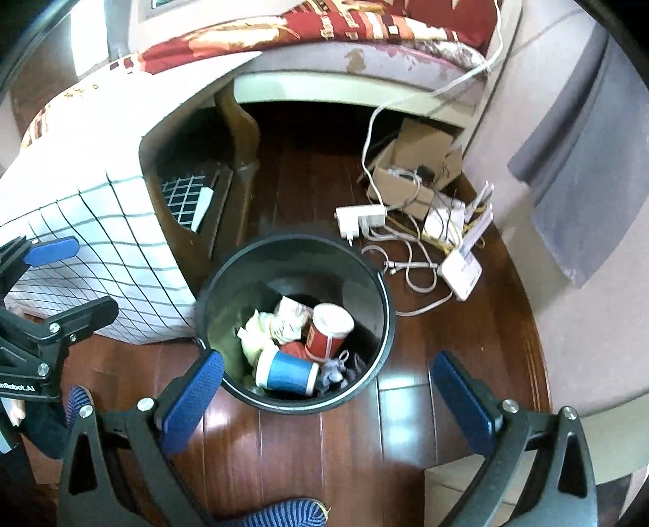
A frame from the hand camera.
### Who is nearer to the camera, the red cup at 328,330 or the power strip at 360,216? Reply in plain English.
Between the red cup at 328,330 and the power strip at 360,216, the lens is nearest to the red cup.

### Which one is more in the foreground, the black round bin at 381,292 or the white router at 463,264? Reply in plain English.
Between the black round bin at 381,292 and the white router at 463,264, the one closer to the camera is the black round bin.

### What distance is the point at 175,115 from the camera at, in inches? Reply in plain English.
From the viewpoint of this photo, the point at 175,115 is 6.6 inches away.

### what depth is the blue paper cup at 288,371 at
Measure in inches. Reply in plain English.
The image puts the blue paper cup at 288,371 at a depth of 13.5 inches.

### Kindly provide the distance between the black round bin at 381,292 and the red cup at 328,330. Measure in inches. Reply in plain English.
A straight line from the black round bin at 381,292 to the red cup at 328,330 would be 4.6 inches long.

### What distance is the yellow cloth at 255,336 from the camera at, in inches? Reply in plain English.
The camera depth at the yellow cloth at 255,336 is 16.2 inches.

